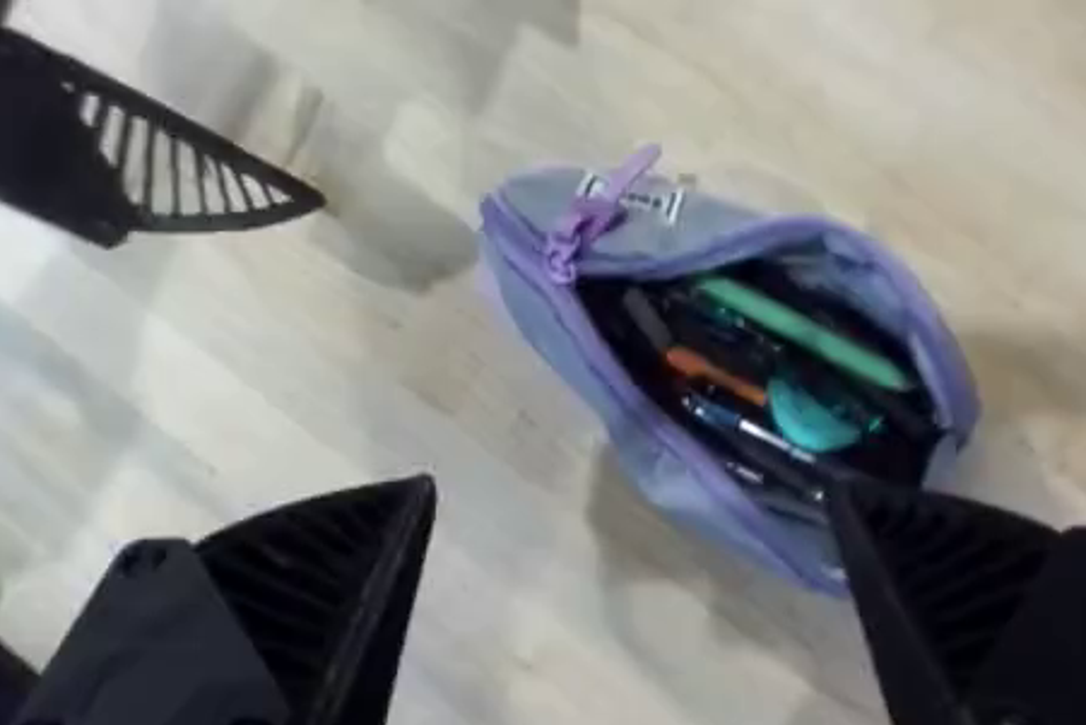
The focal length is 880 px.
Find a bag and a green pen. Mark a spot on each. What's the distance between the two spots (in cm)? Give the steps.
Bag: pixel (559, 304), depth ≈ 30.9 cm
Green pen: pixel (805, 338), depth ≈ 34.5 cm
Offset in the image plane ≈ 9.4 cm
Depth offset = 34.5 - 30.9 = 3.6 cm
Distance = √(offset in the image plane² + depth offset²) = √(9.4² + 3.6²) = 10.1 cm
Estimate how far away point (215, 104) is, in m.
0.427
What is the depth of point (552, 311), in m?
0.315
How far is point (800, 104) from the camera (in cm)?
37.9
